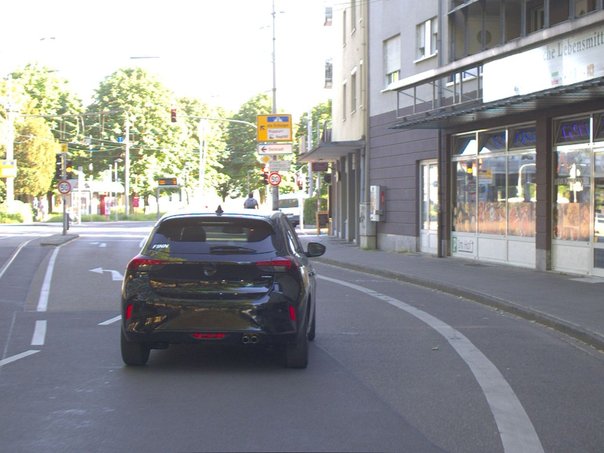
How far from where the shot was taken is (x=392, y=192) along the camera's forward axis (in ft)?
122

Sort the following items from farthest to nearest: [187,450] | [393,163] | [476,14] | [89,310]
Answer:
[393,163]
[476,14]
[89,310]
[187,450]

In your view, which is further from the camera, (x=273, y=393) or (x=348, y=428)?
(x=273, y=393)

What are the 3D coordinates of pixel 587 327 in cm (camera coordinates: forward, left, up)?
(1564, -344, -121)

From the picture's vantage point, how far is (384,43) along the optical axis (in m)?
38.8

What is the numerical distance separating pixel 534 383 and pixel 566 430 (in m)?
2.30

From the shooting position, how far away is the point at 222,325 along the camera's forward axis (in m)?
10.9

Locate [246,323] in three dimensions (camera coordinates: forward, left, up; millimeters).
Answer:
(10699, 462, -798)

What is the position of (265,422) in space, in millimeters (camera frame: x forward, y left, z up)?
(9017, 255, -1358)

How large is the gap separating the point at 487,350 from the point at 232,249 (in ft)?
12.9

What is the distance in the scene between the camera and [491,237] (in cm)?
2963

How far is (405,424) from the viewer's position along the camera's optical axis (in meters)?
9.08

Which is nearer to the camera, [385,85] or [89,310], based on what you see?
[89,310]

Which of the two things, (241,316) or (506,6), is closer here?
(241,316)

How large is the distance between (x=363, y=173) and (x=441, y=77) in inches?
717

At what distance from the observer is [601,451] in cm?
834

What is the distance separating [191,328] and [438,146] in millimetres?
23127

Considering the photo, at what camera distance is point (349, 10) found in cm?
5198

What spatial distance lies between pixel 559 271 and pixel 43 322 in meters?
12.1

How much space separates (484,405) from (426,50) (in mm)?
25081

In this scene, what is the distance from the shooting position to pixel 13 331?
15276mm

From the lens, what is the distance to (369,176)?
42.9 m

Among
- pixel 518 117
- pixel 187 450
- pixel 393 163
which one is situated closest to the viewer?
pixel 187 450
